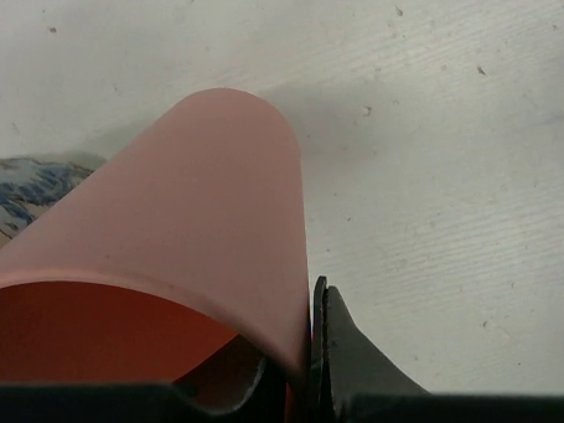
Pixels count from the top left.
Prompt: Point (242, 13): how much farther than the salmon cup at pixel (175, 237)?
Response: ~146 mm

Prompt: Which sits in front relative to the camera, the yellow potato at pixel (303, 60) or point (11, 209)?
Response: yellow potato not visible

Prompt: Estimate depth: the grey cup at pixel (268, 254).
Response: not in view

